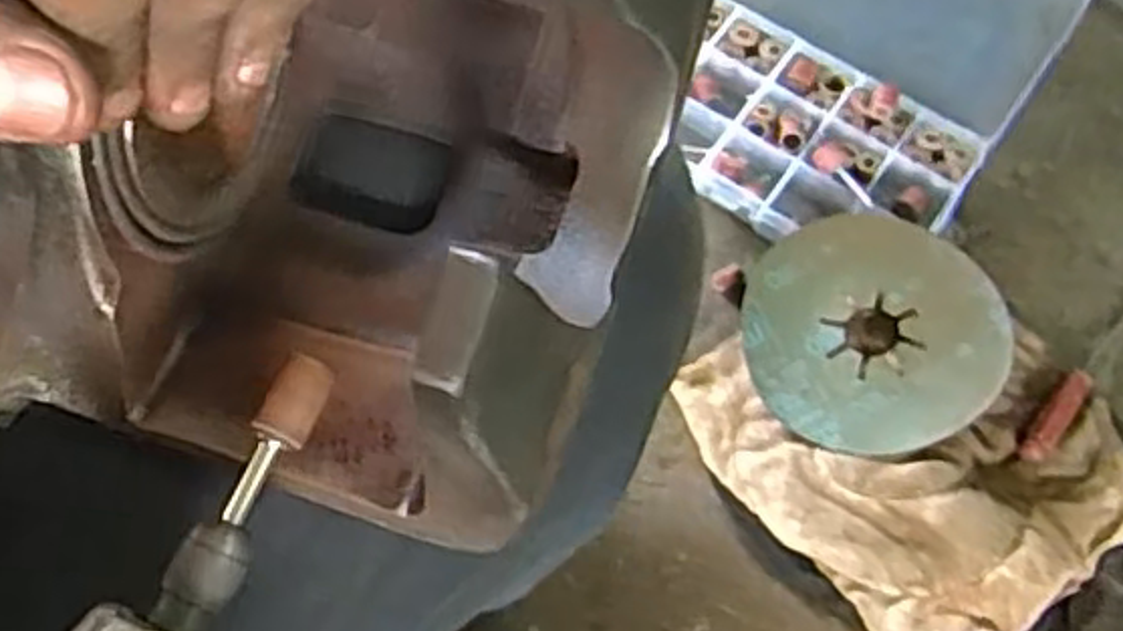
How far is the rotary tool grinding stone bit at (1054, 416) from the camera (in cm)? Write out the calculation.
Opposite edges: (1084, 373), (1027, 463)
Physical span ~ 4.6 cm
Span in pixels = sqrt((1084 - 1027)**2 + (463 - 373)**2) = 107 px
Focal length ~ 1180 px
Depth = focal length * physical span / span in pixels = 1180 * 4.6 / 107 = 50.7 cm
